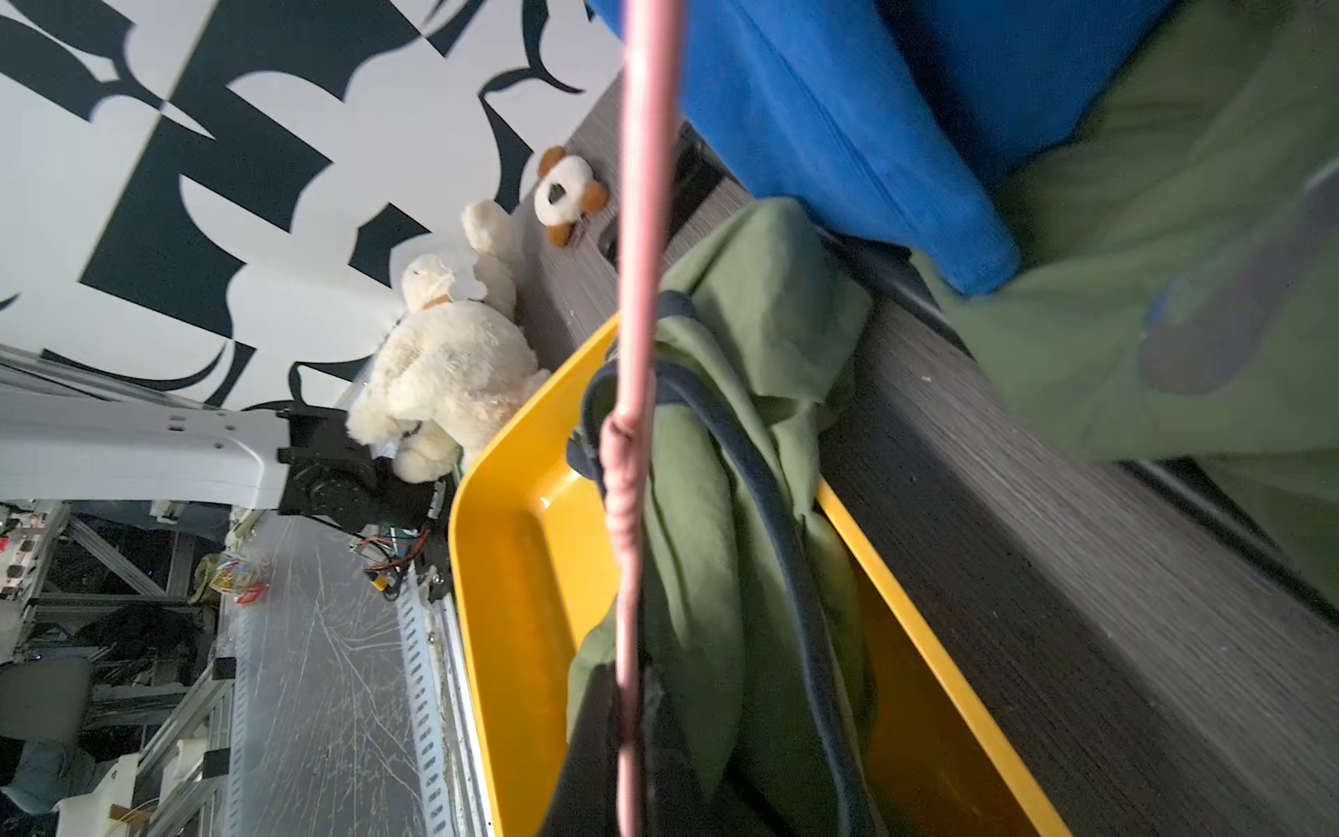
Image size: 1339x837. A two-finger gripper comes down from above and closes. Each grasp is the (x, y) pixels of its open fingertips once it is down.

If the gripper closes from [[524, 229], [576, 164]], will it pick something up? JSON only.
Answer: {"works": false, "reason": "blocked"}

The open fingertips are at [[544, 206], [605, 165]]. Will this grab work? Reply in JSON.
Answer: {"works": true}

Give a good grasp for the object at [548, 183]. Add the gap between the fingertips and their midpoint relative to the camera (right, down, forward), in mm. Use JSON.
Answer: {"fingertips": [[543, 232], [598, 165]], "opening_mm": 89, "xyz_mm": [-81, -224, 505]}

